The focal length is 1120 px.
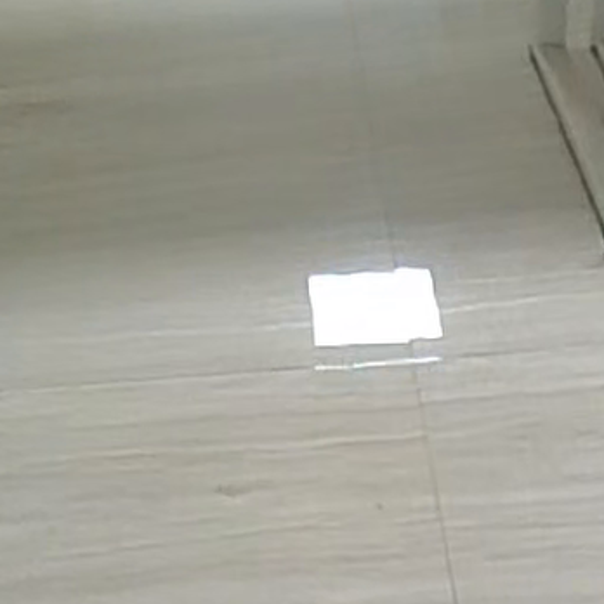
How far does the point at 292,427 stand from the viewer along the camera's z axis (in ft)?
4.694

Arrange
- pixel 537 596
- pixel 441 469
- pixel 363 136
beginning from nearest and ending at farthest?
1. pixel 537 596
2. pixel 441 469
3. pixel 363 136

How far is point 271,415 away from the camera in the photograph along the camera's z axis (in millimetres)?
1450

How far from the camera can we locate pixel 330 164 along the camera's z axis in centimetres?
196.9

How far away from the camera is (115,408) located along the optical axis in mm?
1514

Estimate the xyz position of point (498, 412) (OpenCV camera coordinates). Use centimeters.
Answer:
(24.3, 13.6, 142.5)

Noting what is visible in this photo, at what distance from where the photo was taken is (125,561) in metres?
1.318

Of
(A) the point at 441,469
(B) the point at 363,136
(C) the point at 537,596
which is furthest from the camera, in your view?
(B) the point at 363,136

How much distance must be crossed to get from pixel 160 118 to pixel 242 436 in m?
0.809

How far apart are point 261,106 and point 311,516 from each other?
94.1 centimetres

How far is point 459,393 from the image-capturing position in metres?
1.455

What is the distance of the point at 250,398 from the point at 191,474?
13.8cm

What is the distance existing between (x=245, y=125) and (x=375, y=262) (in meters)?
0.439

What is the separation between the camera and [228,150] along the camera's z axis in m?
2.017

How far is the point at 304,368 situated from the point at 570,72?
32.53 inches

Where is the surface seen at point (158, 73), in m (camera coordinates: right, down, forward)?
(-0.268, -0.427, 2.058)

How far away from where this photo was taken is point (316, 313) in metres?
1.587

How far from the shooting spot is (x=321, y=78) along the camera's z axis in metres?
2.040

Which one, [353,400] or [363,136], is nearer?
[353,400]

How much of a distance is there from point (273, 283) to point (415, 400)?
373mm

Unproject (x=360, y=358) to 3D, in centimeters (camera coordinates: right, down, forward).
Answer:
(7.8, 7.6, 153.5)

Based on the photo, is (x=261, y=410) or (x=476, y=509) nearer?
(x=476, y=509)

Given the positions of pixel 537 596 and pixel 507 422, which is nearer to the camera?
pixel 537 596
